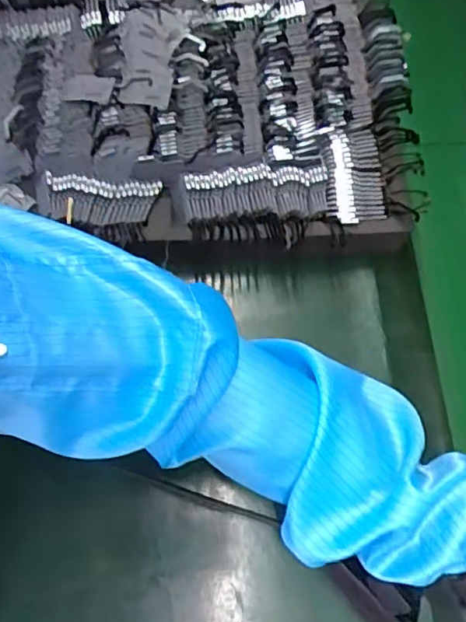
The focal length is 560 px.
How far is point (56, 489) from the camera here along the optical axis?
43.2 centimetres

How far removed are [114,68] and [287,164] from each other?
187mm

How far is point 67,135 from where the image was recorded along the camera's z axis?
50.5 centimetres

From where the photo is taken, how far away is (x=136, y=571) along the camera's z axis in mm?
419

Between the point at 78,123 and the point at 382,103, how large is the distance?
0.28m

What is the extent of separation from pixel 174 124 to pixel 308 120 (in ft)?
0.40

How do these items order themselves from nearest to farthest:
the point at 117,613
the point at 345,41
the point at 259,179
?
the point at 117,613, the point at 259,179, the point at 345,41

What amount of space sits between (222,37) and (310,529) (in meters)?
0.44

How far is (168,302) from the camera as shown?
0.29 m

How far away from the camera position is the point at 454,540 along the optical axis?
32.3 cm

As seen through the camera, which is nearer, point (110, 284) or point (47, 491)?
point (110, 284)

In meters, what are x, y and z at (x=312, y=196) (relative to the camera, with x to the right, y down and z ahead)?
(0.068, -0.098, 0.486)

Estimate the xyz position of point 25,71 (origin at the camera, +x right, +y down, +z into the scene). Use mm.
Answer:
(-197, -227, 525)

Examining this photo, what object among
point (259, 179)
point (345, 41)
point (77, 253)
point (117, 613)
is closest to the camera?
point (77, 253)

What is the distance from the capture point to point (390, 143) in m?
0.50

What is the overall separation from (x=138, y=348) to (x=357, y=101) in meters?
0.35

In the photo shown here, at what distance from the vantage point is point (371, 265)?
515mm

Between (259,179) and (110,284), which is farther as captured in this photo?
(259,179)

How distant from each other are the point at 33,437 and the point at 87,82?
1.161ft

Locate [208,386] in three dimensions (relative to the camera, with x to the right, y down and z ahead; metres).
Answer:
(-0.014, 0.042, 0.310)

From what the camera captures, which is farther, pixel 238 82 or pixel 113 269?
pixel 238 82

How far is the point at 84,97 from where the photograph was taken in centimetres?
51.1

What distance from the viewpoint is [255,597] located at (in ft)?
1.35
